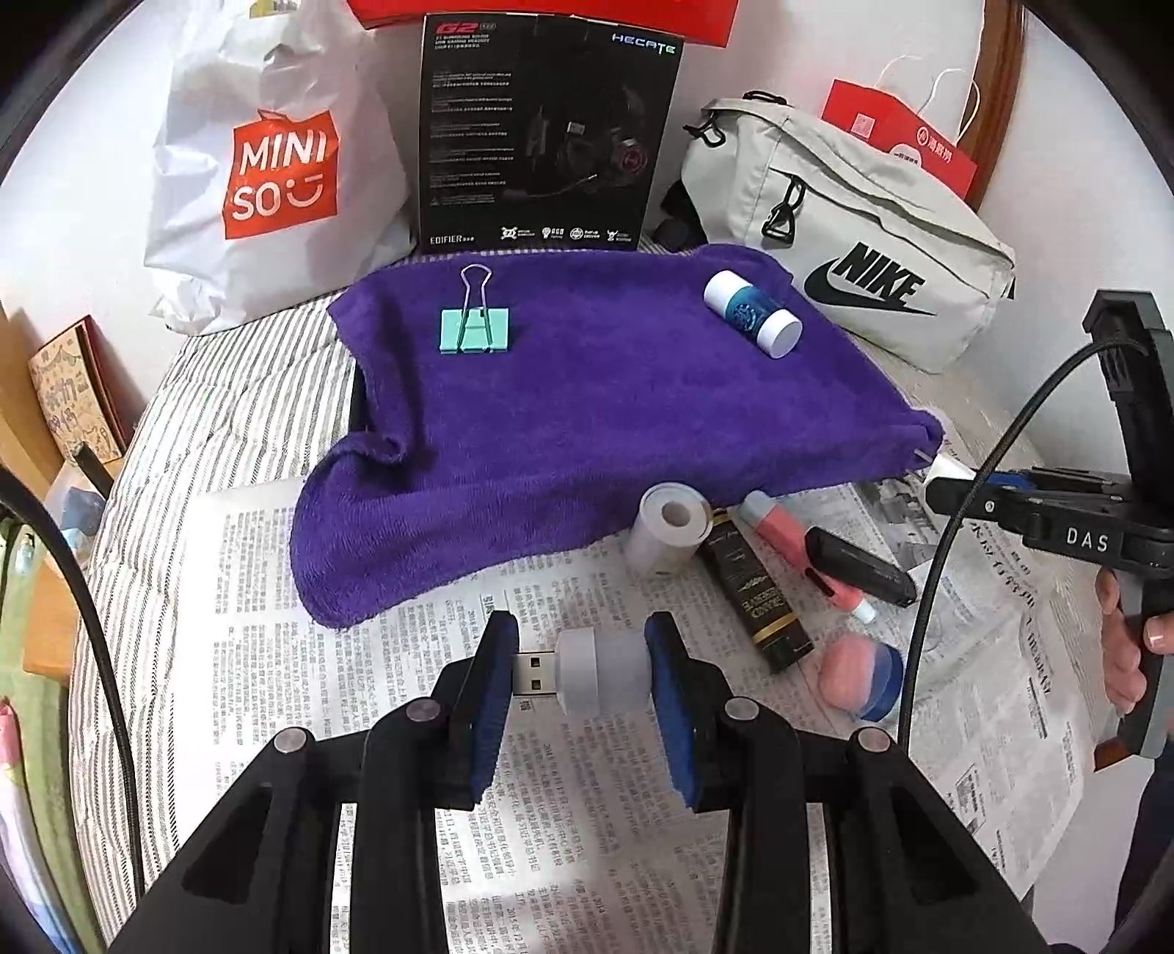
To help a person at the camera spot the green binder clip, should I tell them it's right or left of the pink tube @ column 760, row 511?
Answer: Left.
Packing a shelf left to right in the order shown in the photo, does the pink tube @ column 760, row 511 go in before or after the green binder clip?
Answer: After.
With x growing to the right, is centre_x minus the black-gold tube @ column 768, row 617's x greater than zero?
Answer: No.
